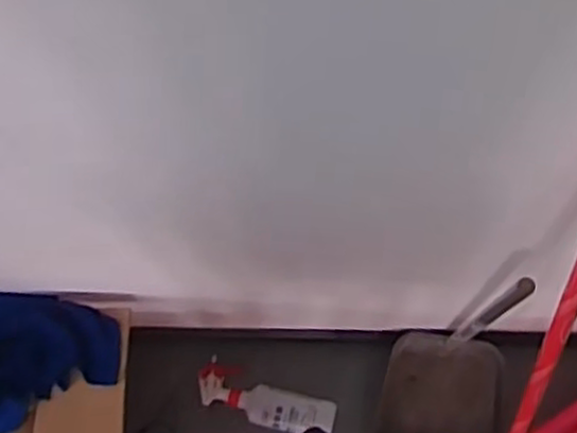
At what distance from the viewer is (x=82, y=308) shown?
1172 mm

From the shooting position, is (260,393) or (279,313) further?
(260,393)

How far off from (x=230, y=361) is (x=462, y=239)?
73.3cm

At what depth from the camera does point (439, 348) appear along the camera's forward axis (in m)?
1.460

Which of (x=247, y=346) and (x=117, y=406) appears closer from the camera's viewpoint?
(x=117, y=406)

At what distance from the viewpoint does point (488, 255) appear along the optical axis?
95.3 centimetres

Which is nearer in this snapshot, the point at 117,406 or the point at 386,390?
the point at 117,406

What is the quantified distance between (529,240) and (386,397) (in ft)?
2.139

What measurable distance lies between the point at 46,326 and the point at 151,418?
12.80 inches

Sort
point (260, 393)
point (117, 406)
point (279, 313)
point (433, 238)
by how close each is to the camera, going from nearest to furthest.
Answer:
point (433, 238) → point (117, 406) → point (279, 313) → point (260, 393)

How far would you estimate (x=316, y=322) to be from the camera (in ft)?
4.383

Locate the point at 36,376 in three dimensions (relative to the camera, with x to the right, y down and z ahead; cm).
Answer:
(-36.5, 23.2, 115.3)

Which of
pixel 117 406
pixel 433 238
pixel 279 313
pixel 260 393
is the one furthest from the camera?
pixel 260 393

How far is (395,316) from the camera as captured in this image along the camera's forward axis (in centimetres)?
143.3

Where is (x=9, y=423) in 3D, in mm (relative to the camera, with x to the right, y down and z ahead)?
(-396, 295, 1132)

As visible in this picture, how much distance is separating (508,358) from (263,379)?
460 mm

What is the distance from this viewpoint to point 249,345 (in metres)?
1.502

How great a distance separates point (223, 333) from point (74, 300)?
0.369 metres

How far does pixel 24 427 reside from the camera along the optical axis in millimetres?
1143

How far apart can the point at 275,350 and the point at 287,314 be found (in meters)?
0.197

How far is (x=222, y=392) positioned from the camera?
4.772ft

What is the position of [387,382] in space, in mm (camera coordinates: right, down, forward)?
(185, 309, 1433)

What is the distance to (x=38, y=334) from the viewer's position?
1.161 m
